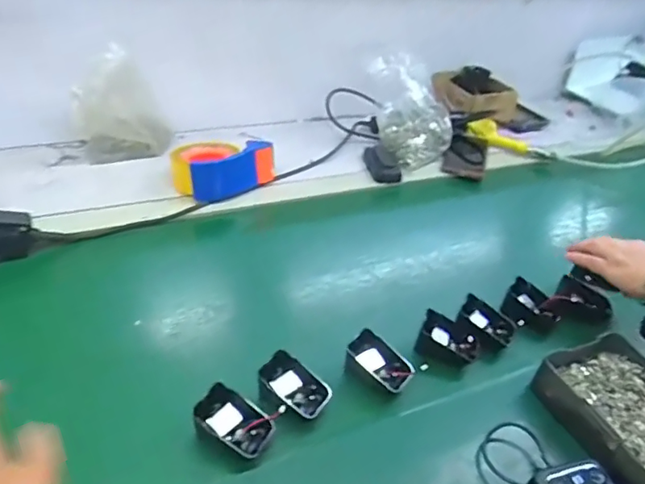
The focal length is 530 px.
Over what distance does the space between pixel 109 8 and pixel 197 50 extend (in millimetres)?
250

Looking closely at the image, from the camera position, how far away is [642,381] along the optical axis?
1.813 ft

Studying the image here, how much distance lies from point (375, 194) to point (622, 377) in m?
0.54

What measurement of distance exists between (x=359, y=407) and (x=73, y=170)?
2.041 feet

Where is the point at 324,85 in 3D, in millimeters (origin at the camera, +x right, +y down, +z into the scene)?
(6, -457, 1537)

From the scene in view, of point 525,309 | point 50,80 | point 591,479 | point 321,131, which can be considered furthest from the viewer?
point 50,80

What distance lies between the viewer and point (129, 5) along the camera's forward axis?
1.45 meters

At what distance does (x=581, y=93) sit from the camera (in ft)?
4.44

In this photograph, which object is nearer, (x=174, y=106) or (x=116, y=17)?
(x=116, y=17)

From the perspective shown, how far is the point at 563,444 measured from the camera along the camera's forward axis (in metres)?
0.53

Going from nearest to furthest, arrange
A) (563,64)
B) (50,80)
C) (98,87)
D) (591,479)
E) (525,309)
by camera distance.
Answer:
1. (591,479)
2. (525,309)
3. (98,87)
4. (563,64)
5. (50,80)

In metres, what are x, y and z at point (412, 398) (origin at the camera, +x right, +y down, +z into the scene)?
(0.096, 0.167, 0.565)

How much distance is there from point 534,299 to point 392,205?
384mm

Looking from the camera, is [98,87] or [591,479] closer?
[591,479]

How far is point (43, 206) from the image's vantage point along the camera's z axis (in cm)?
78.0

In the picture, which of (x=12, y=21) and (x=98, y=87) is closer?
(x=98, y=87)

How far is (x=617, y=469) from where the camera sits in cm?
48.8

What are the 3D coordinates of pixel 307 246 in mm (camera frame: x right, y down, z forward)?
(-31, 9, 1078)

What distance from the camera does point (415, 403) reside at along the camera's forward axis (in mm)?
565

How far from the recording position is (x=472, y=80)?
1173mm

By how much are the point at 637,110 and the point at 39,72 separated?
1536 mm

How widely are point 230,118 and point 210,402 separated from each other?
129.5 cm

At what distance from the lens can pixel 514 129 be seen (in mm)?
1137
